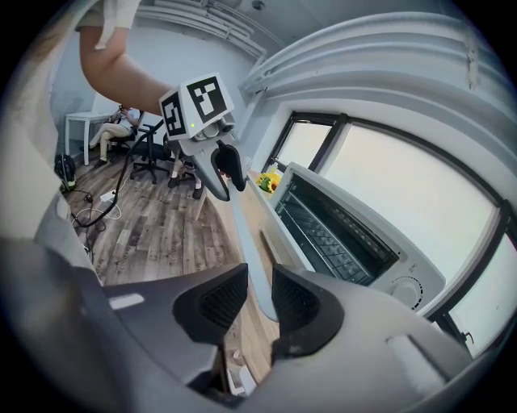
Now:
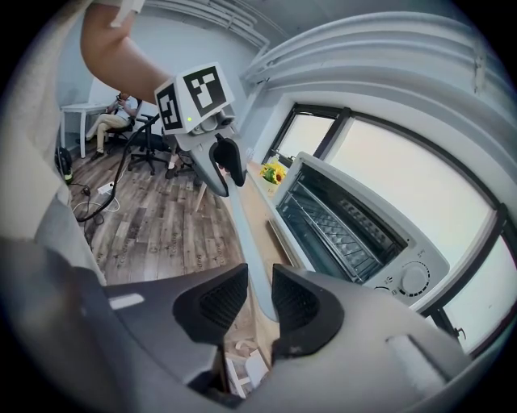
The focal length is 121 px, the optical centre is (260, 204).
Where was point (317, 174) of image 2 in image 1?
[308, 185]
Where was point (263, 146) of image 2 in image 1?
[262, 155]
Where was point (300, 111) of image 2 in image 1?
[298, 119]
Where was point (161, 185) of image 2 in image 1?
[163, 194]
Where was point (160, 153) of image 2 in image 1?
[162, 162]
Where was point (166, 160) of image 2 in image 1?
[168, 169]
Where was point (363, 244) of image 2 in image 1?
[353, 258]
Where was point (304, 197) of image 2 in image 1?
[298, 206]
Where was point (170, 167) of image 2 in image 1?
[172, 176]
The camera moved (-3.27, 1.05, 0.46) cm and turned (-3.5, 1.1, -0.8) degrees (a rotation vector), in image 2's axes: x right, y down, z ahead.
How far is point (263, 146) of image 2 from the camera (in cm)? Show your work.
Same point in image 1: (262, 155)
Lens distortion: small
Without the rotation = (262, 155) rotated by (3.5, -1.1, 0.8) degrees = (260, 146)
Parallax in x = 260 - 263 = -3 px, too small to triangulate
Depth ≈ 187.2 cm
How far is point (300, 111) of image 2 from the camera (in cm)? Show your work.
Same point in image 1: (298, 119)
Lens distortion: too large to triangulate
Depth ≈ 148.4 cm
